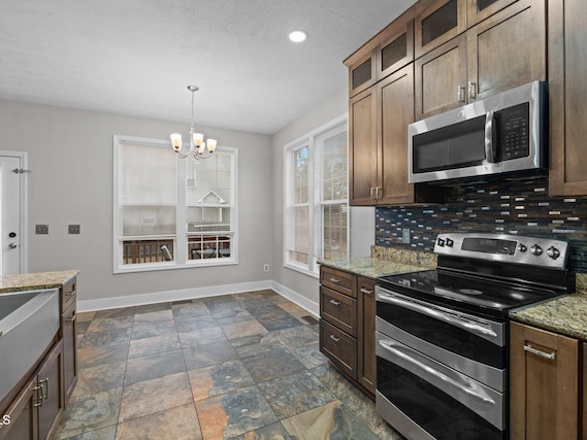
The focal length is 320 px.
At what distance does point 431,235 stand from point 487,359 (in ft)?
3.91

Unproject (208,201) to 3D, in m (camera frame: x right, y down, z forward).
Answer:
(-1.34, -0.30, 5.18)

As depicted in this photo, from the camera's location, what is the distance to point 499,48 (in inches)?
62.1

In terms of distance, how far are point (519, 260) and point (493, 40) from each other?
1167mm

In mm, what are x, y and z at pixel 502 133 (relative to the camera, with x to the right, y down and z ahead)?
(1032, -426, 1534)

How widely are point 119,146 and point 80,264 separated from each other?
1665 millimetres

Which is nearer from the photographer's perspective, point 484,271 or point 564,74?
point 564,74

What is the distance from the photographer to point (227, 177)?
17.5 feet

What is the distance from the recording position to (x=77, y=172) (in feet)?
14.3

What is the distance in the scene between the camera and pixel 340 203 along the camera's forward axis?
3.65 meters

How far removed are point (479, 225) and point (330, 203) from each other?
77.2 inches

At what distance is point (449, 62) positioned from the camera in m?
1.86

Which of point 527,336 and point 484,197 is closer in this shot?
point 527,336

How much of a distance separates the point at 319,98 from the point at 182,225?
2.76 meters

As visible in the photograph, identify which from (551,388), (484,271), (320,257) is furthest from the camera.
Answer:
(320,257)

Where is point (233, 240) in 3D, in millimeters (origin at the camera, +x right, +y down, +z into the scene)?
(-982, 342, 5358)

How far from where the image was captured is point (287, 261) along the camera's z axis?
16.5 feet

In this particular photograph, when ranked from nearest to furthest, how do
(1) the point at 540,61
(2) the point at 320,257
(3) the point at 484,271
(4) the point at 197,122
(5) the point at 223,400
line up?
(1) the point at 540,61
(3) the point at 484,271
(5) the point at 223,400
(2) the point at 320,257
(4) the point at 197,122

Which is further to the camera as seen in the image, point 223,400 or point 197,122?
point 197,122

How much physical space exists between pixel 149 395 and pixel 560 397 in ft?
8.02

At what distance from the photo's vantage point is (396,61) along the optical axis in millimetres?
2252

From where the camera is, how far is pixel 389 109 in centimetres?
230

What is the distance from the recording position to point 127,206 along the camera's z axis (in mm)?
4693
